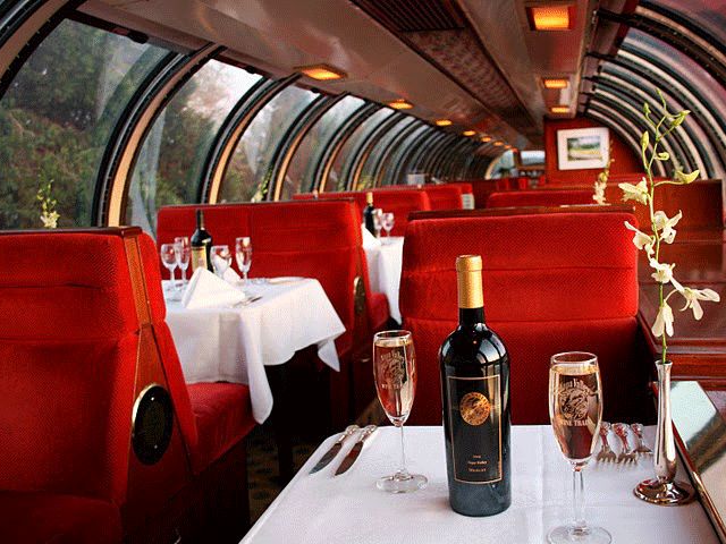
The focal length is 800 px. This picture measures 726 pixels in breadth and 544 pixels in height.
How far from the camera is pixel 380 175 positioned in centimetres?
2007

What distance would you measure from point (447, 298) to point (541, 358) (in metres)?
0.34

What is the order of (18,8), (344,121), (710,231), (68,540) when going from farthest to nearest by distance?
(344,121) > (710,231) > (18,8) > (68,540)

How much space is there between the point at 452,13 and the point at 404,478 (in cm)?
564

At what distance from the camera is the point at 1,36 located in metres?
4.87

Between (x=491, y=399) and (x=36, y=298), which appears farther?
(x=36, y=298)

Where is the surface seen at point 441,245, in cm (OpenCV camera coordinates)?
(25, -8, 252)

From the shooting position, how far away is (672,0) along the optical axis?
7.06 metres

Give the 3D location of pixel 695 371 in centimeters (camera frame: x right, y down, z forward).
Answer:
(84, 25, 202)

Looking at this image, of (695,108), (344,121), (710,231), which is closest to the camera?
(710,231)

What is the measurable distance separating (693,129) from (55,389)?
1259 centimetres

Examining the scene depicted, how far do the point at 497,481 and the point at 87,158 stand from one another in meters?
7.26

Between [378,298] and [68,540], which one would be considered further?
[378,298]

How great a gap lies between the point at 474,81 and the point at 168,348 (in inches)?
369

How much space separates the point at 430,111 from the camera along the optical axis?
1435cm

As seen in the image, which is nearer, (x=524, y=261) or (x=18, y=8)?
(x=524, y=261)

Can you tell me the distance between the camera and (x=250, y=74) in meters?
9.99

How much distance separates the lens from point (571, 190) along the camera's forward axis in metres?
5.36

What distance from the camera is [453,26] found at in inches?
278

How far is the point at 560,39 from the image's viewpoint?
24.6 feet

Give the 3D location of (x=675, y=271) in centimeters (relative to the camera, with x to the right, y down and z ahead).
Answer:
(138, 0, 354)

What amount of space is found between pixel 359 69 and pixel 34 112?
330 cm

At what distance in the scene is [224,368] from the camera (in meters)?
3.34
